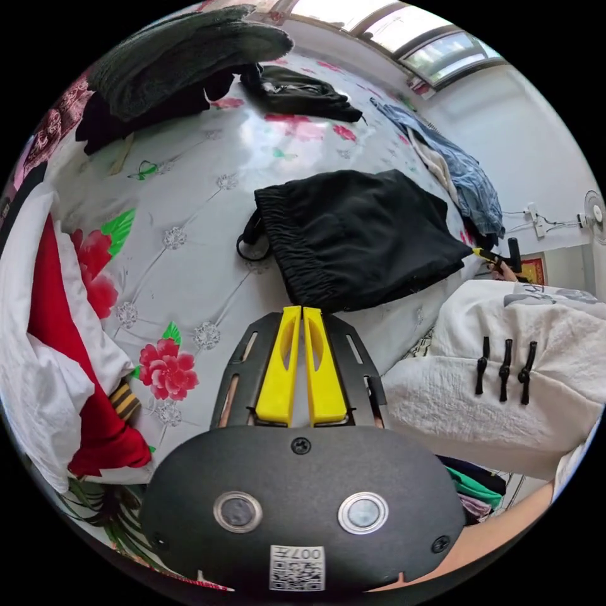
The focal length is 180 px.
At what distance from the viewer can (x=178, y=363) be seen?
0.563 ft

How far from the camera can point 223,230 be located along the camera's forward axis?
0.671 feet

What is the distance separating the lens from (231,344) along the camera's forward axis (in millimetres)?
200

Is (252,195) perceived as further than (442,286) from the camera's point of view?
No

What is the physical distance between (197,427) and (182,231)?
245mm

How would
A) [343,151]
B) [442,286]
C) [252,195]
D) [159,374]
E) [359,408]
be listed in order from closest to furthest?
[359,408] → [159,374] → [252,195] → [343,151] → [442,286]

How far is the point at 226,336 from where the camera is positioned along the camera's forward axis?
199mm

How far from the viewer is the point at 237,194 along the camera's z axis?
8.41 inches

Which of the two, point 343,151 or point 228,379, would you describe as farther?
point 343,151

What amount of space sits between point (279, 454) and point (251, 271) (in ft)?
0.673

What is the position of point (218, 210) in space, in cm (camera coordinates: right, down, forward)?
(-11.6, -13.2, 20.2)

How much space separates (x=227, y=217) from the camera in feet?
0.681

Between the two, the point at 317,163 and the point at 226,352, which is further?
the point at 317,163

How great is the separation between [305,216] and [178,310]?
20.1cm

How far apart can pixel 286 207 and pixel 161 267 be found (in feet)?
0.574

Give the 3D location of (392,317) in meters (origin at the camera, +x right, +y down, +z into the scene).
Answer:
(0.160, 0.017, 0.302)

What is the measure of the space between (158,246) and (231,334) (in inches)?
5.80

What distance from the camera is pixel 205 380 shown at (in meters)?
0.181

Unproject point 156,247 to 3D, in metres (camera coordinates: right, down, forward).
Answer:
(-0.183, -0.076, 0.168)

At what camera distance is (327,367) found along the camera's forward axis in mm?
80

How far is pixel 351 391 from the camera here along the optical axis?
0.226ft

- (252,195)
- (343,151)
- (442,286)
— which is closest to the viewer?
(252,195)

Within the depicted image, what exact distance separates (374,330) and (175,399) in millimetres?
305
